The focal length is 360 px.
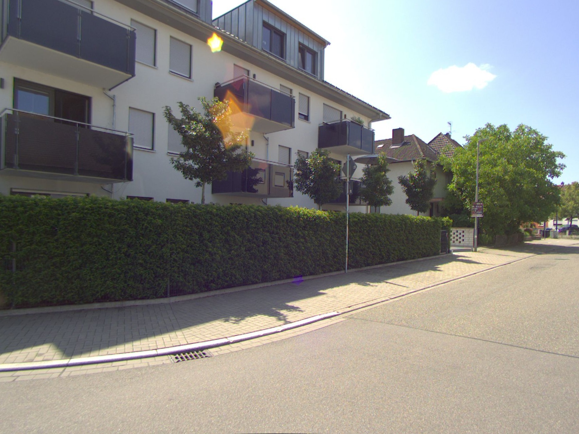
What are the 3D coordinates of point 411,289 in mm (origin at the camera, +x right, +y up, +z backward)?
(3030, -1734, -8946)

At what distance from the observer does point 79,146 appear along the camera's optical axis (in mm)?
8720

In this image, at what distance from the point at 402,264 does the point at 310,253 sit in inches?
192

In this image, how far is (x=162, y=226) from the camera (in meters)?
6.97

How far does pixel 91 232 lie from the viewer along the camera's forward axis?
21.2ft

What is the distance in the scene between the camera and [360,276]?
10358 mm

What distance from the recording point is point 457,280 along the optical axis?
33.7 ft

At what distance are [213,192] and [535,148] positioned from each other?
28.7m

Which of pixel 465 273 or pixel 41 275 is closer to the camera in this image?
pixel 41 275

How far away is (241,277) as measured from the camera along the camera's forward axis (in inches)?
336

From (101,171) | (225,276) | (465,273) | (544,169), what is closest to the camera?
(225,276)

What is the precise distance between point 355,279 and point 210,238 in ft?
14.1

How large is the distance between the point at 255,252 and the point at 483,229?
23.9 meters

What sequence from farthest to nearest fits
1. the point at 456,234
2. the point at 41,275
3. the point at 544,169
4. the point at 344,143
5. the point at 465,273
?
the point at 544,169 → the point at 456,234 → the point at 344,143 → the point at 465,273 → the point at 41,275

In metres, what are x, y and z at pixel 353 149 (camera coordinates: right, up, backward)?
(3.47, 3.55, -19.57)

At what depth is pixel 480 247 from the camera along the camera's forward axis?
22.3m

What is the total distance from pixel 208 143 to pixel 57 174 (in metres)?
4.18

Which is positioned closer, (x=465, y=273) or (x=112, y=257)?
(x=112, y=257)

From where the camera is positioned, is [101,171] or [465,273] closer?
[101,171]

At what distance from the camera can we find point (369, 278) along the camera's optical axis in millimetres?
10182

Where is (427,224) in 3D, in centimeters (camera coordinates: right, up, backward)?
(659, -36, -1716)

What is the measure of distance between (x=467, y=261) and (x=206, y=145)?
1201cm

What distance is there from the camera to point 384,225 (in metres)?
13.7
